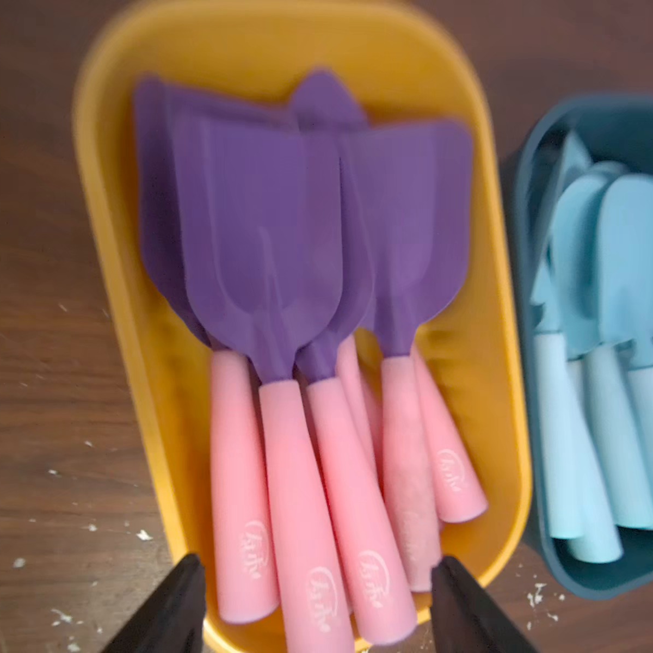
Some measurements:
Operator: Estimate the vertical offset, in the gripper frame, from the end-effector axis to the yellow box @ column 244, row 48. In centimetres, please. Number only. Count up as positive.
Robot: 12.1
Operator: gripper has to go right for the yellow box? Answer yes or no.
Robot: No
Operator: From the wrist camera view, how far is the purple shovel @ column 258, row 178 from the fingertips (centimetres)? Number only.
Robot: 12.9
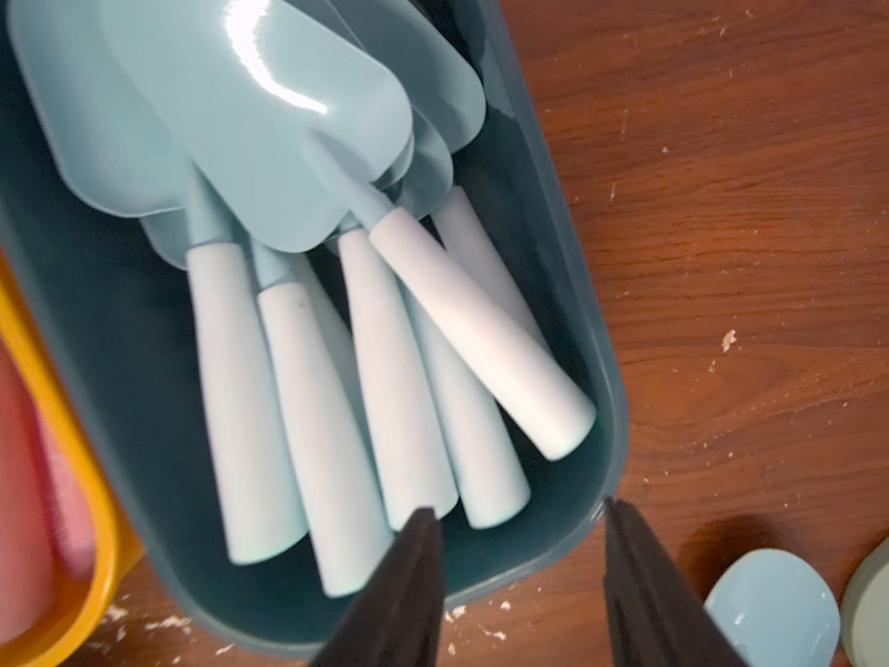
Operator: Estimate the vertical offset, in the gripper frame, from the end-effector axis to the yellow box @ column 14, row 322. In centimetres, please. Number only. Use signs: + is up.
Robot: 1.3
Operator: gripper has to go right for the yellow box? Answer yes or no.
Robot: No
